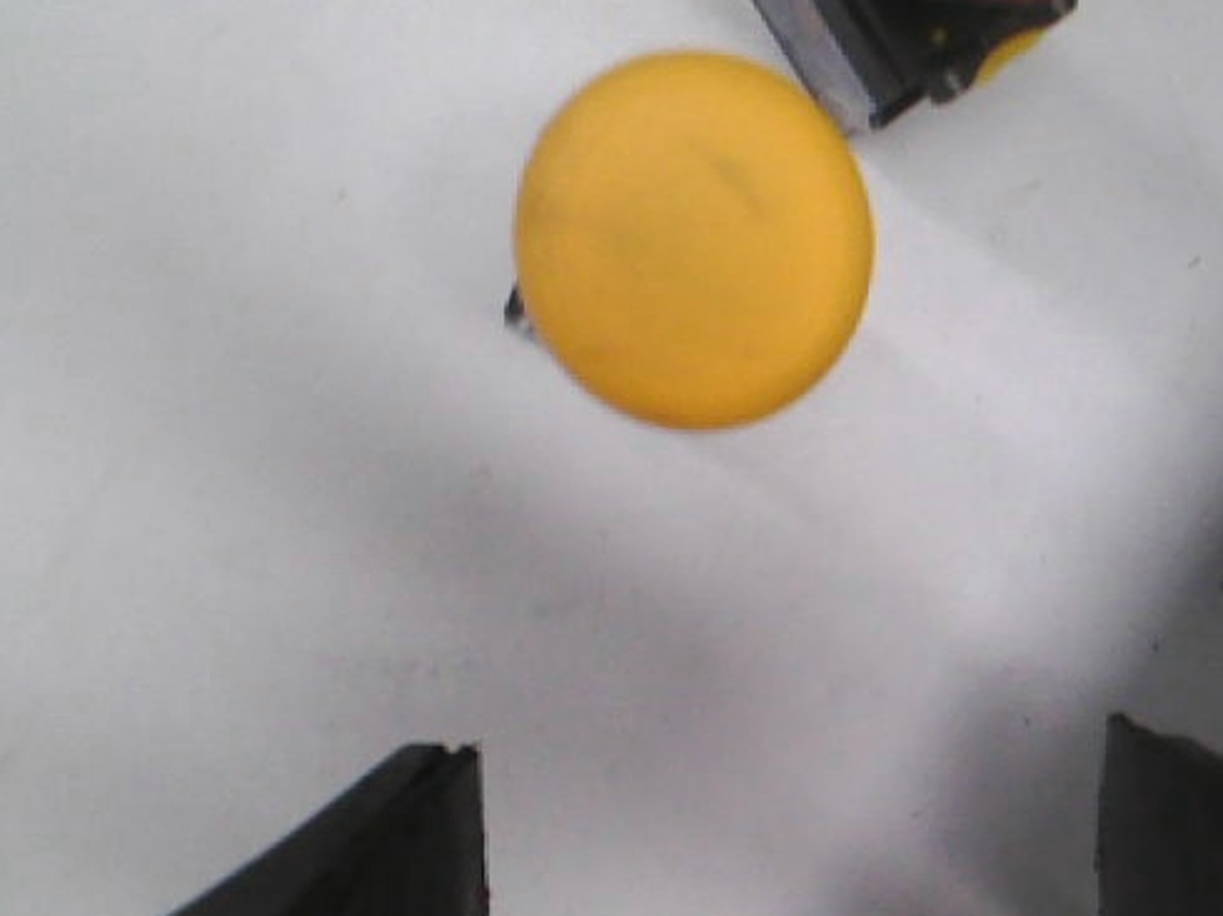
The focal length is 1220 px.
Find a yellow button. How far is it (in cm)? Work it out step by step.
Location: (692, 200)
Opposite edges: (693, 53), (693, 425)
Size in pixels = 425 − 53 = 372 px
Actual size ≈ 3.8 cm
Distance from the camera = focal length × actual size / size in pixels = 1220 × 3.8 / 372 = 12.5 cm
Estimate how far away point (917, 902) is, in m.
0.224
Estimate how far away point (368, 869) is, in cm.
9.1
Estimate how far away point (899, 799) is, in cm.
22.1
